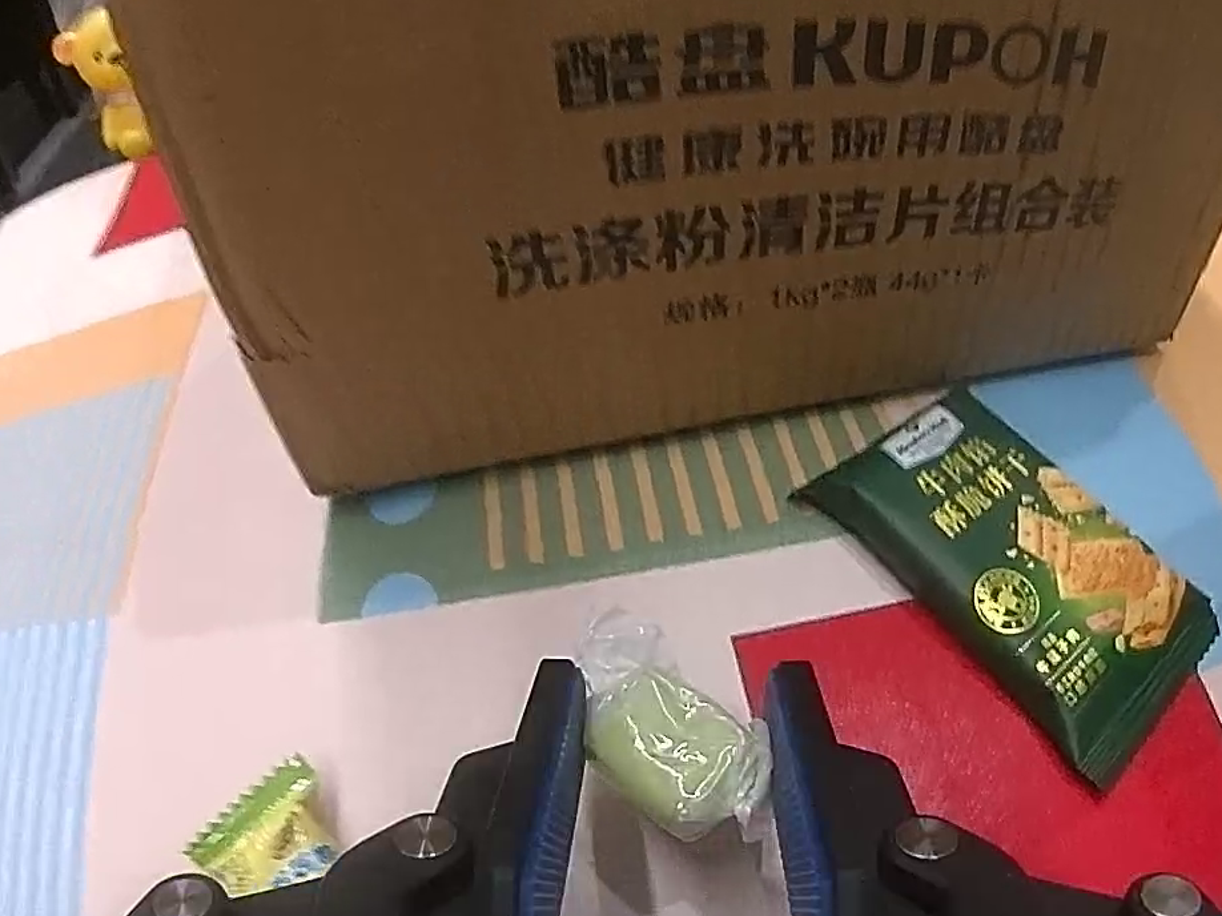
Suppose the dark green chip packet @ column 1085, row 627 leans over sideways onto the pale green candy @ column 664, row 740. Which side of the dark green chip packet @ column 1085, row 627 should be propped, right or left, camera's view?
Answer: left
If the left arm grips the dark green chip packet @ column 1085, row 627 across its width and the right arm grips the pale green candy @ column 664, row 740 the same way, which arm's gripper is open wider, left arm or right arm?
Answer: left arm
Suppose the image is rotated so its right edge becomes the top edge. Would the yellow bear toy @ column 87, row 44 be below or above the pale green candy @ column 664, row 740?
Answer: below
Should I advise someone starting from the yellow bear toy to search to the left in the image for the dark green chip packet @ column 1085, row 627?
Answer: no
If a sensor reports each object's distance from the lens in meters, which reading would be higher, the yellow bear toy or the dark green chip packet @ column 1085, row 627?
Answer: the yellow bear toy
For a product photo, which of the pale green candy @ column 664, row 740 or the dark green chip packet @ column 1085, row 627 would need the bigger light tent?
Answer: the dark green chip packet
